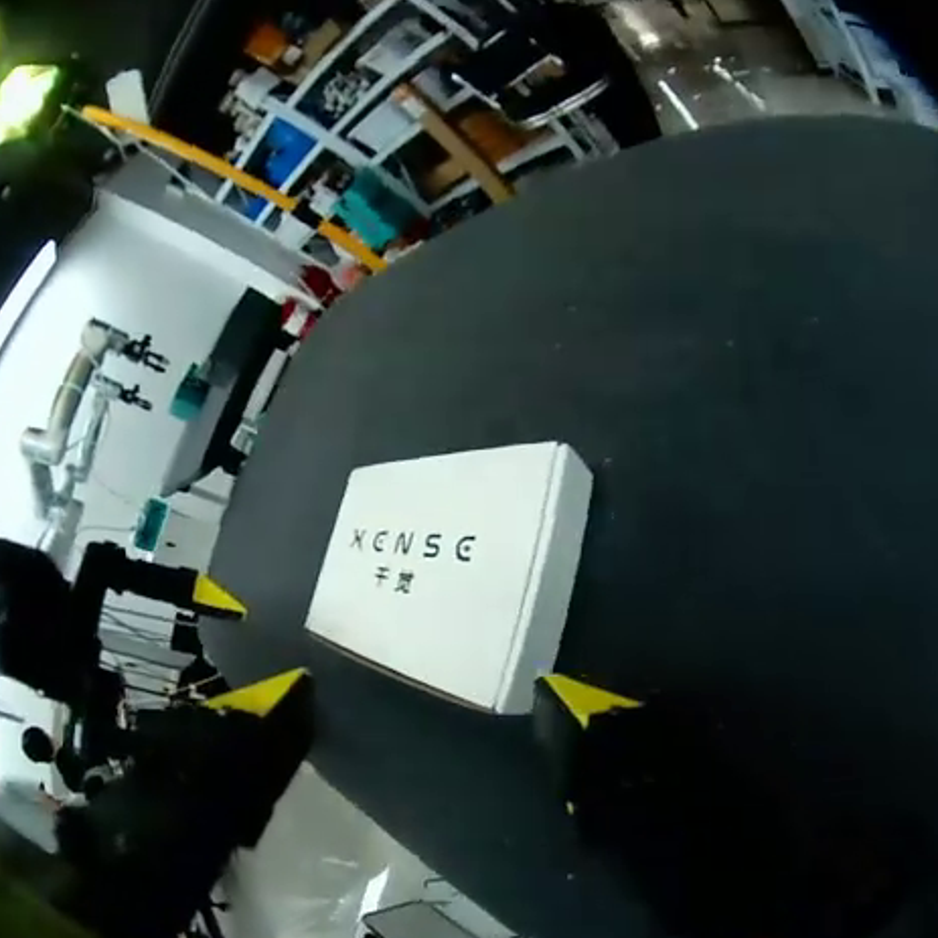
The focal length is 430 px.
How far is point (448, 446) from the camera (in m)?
0.352
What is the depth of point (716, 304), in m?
0.201
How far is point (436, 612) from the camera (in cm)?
23.9
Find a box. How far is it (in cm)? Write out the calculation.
Location: (452, 566)
Opposite edges: (418, 685), (482, 450)
Size in the image = √((482 - 418)² + (685 - 450)²) = 244 px
Physical size ≈ 14.5 cm
Distance from the camera = focal length × physical size / size in the image = 430 × 14.5 / 244 = 25.6 cm
